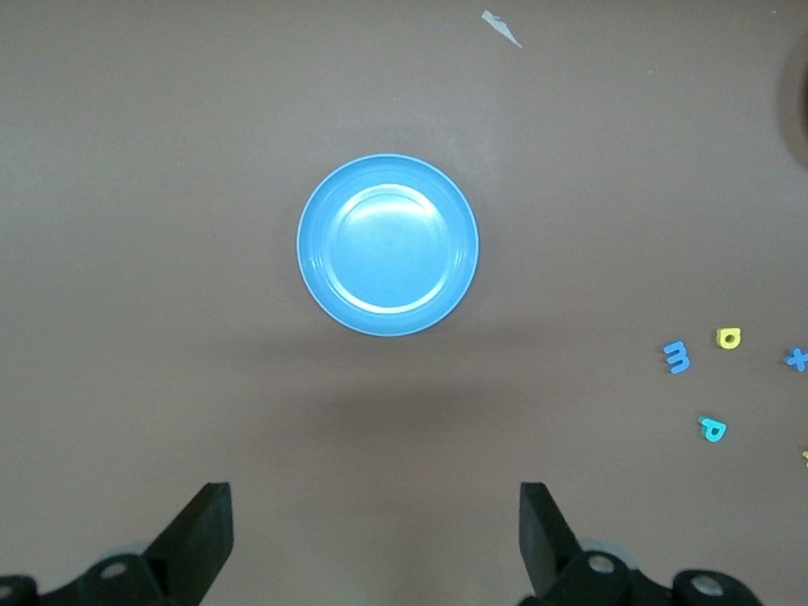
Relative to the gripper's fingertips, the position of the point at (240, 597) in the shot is lower.
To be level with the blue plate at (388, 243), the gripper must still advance 0.40 meters.
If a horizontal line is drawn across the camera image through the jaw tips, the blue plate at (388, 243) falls above it.
